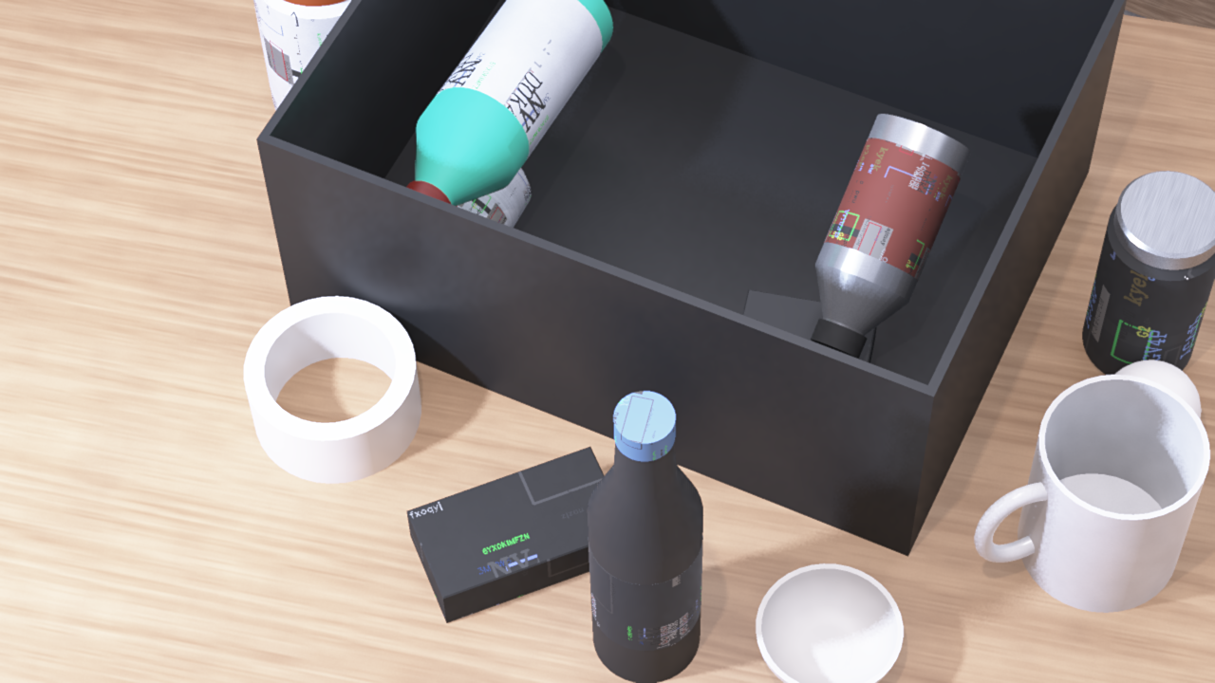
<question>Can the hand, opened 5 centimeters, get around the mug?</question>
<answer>No</answer>
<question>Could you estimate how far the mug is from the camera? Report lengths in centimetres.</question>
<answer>154 centimeters</answer>
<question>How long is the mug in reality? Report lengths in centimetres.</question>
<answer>13 centimeters</answer>
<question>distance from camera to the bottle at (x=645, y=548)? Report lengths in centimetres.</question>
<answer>136 centimeters</answer>
